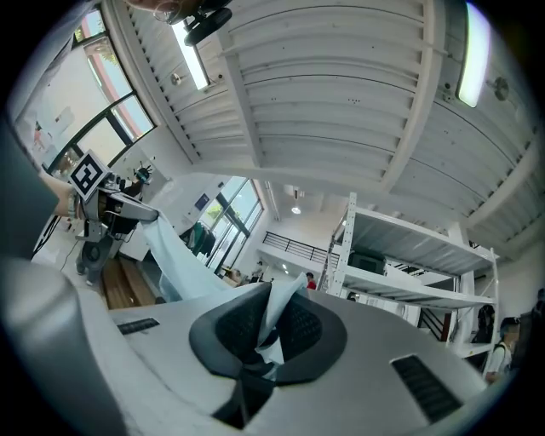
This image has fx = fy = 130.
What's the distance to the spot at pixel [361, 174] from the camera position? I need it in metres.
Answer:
1.56 metres
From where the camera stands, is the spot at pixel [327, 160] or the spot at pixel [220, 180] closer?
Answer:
the spot at pixel [327, 160]
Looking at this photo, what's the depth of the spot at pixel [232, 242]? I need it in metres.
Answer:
5.57 metres
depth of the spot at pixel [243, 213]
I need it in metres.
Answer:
5.72 metres
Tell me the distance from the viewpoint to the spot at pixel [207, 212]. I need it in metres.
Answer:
3.92 metres
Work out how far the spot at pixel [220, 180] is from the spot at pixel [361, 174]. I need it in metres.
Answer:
3.61 metres
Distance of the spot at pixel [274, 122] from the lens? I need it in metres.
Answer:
1.48 metres
